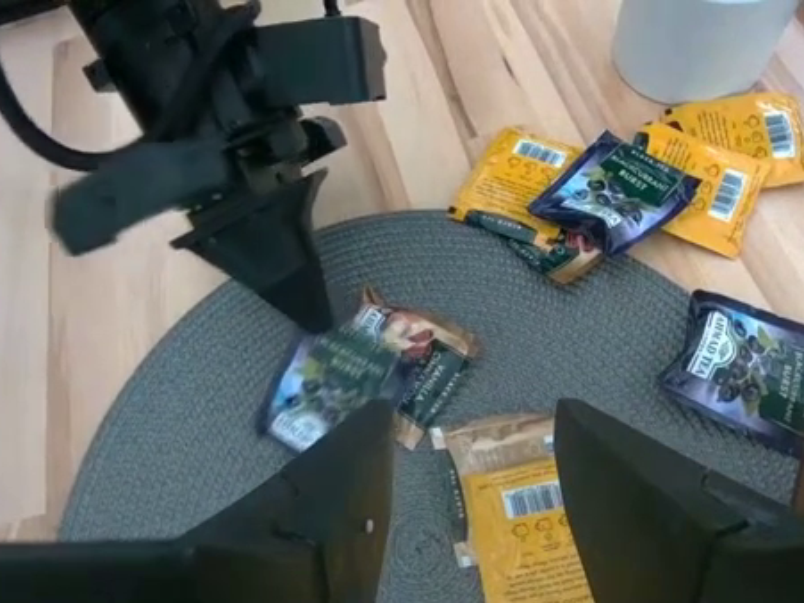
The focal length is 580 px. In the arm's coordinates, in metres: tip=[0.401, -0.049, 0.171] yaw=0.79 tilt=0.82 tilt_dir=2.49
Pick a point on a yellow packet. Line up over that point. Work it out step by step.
Yellow packet: pixel (516, 518)
Spot straight below the gripper: (499, 528)
Gap right in the image ≈ 0.009 m
Gap up in the image ≈ 0.004 m
Image right, in the arm's axes = (cos(yaw), sin(yaw)) = (cos(0.79), sin(0.79)) = (0.704, 0.710)
Image up, in the arm's axes = (-sin(yaw), cos(yaw)) = (-0.710, 0.704)
Move = gap right * image right + gap up * image up = 0.009 * (0.704, 0.710) + 0.004 * (-0.710, 0.704) = (0.003, 0.009) m
Goal = tip + move = (0.401, -0.049) + (0.003, 0.009) = (0.404, -0.040) m
Distance to move = sqrt(0.003^2 + 0.009^2) = 0.009 m
Lined up before moving (within 0.02 m)? 0.009 < 0.02, so yes
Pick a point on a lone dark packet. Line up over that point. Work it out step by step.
Lone dark packet: pixel (742, 364)
Spot straight below the gripper: (499, 528)
Gap right in the image ≈ 0.116 m
Gap up in the image ≈ 0.070 m
Image right, in the arm's axes = (cos(yaw), sin(yaw)) = (cos(0.79), sin(0.79)) = (0.704, 0.710)
Image up, in the arm's axes = (-sin(yaw), cos(yaw)) = (-0.710, 0.704)
Move = gap right * image right + gap up * image up = 0.116 * (0.704, 0.710) + 0.070 * (-0.710, 0.704) = (0.032, 0.132) m
Goal = tip + move = (0.401, -0.049) + (0.032, 0.132) = (0.433, 0.083) m
Distance to move = sqrt(0.032^2 + 0.132^2) = 0.136 m
Lined up before moving (within 0.02 m)? 0.136 >= 0.02, so no
